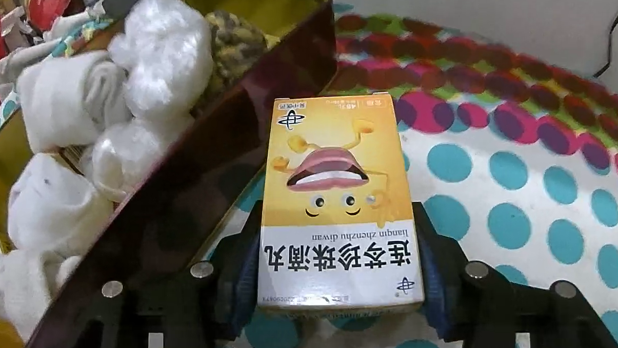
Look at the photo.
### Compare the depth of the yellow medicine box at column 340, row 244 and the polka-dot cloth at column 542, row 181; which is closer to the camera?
yellow medicine box

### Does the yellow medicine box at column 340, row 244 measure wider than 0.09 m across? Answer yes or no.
no

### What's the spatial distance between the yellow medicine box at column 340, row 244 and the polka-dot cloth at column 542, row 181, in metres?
0.120

